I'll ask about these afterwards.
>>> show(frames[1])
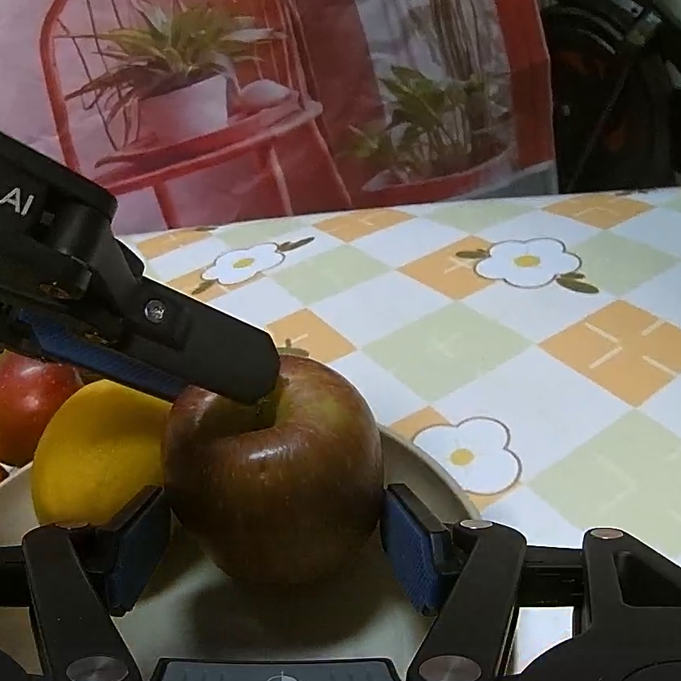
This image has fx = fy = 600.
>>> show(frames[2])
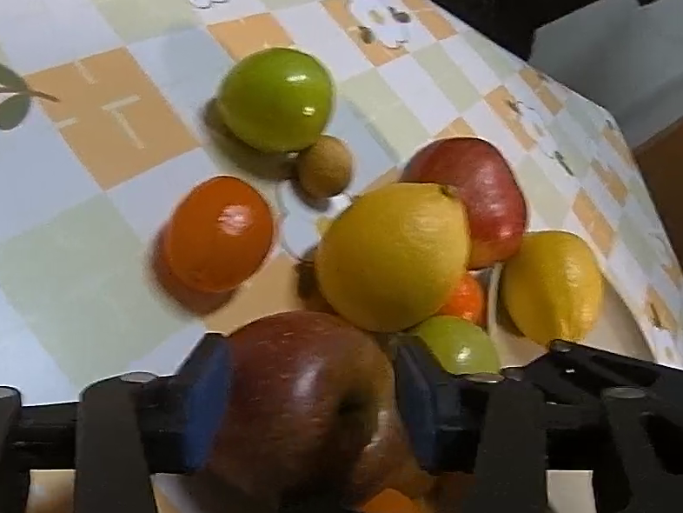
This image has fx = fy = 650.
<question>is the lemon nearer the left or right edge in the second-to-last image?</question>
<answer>left</answer>
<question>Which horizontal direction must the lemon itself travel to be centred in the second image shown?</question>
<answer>left</answer>
